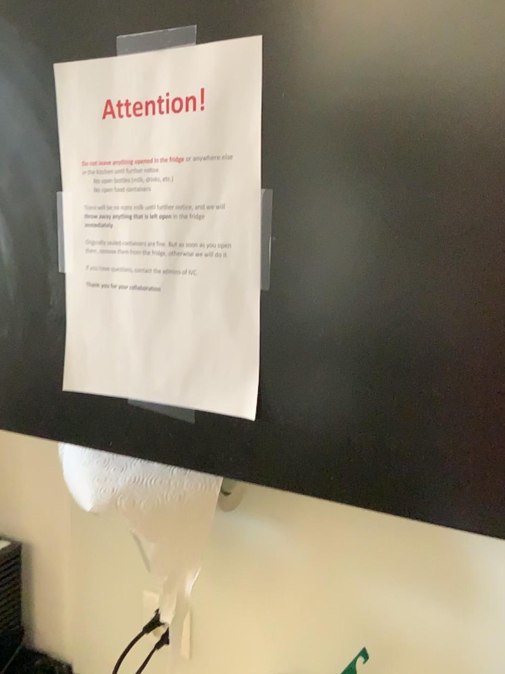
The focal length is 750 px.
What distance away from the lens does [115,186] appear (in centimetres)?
65

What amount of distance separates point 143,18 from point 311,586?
2.43 feet

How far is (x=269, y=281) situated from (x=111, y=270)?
0.16 meters

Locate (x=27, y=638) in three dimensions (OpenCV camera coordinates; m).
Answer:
(-0.39, 0.52, 1.30)

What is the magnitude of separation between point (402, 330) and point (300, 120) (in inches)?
6.7

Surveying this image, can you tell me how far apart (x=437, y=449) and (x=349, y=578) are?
51 centimetres

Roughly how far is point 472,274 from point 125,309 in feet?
1.00

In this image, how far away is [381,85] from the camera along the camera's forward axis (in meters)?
0.51

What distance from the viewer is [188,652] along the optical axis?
1.12 m

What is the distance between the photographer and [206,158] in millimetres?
592

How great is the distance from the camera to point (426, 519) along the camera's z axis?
1.86 feet

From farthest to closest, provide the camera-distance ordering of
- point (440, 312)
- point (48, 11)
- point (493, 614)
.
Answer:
point (493, 614)
point (48, 11)
point (440, 312)

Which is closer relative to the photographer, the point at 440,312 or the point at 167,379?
the point at 440,312

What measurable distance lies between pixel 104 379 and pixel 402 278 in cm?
30

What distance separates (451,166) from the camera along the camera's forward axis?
0.50m

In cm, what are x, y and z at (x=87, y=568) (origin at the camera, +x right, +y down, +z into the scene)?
(-27, 38, 124)

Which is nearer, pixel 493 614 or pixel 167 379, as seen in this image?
pixel 167 379

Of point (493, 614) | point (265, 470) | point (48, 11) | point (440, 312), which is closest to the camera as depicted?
point (440, 312)

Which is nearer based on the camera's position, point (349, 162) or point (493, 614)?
point (349, 162)

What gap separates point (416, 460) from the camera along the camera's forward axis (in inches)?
21.3

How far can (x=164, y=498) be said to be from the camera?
912mm

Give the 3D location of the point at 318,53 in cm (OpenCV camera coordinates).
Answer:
(5, -20, 53)

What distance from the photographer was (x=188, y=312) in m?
0.62
